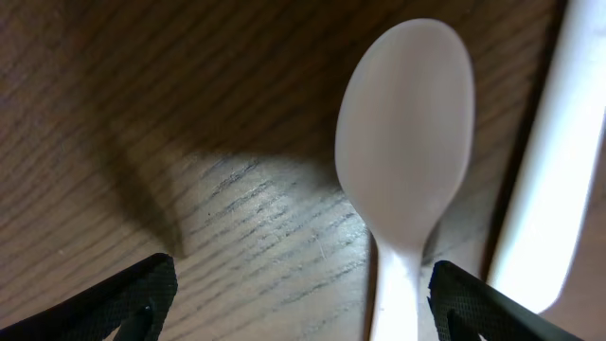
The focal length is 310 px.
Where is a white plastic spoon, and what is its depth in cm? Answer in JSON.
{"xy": [404, 127], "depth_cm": 7.8}
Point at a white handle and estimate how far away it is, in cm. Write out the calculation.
Location: (394, 317)
Edges: (376, 293), (416, 294)
Apparent size = sqrt((416 - 376)^2 + (294 - 293)^2) = 40 px
Actual size: about 1.4 cm
Distance = focal length * actual size / apparent size = 310 * 1.4 / 40 = 10.8 cm
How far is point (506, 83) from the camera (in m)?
0.07
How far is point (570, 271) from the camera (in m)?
0.10
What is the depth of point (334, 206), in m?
0.09
